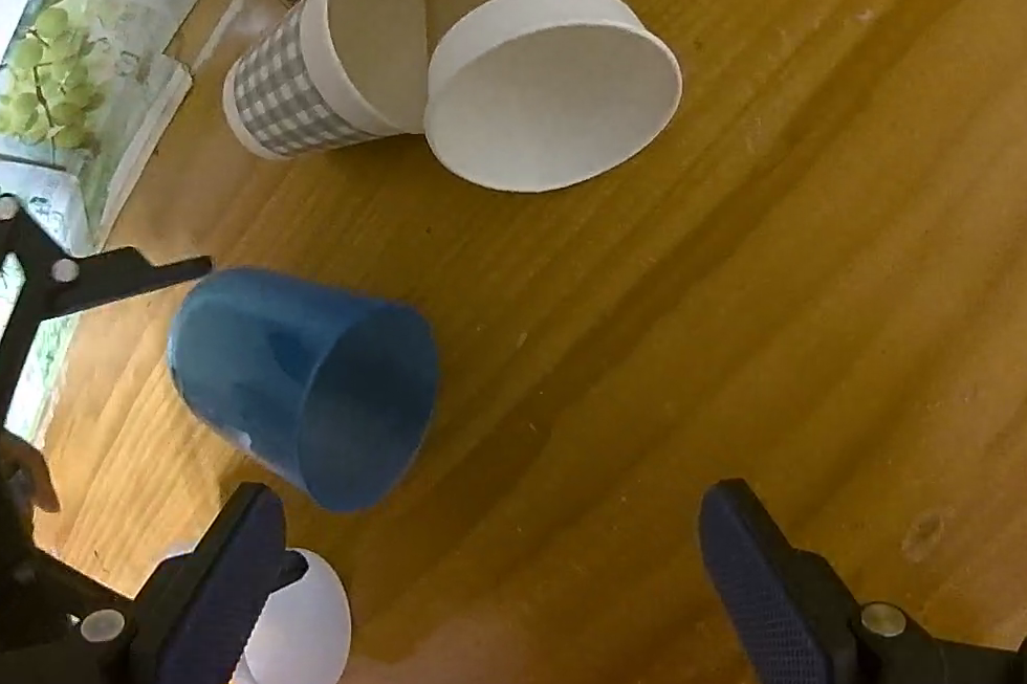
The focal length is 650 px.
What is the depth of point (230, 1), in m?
0.338
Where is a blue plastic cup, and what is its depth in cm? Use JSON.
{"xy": [313, 378], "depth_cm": 18.5}
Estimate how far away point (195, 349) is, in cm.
21.8
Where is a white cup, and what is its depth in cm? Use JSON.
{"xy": [336, 75], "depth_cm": 18.6}
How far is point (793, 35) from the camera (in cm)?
17.2
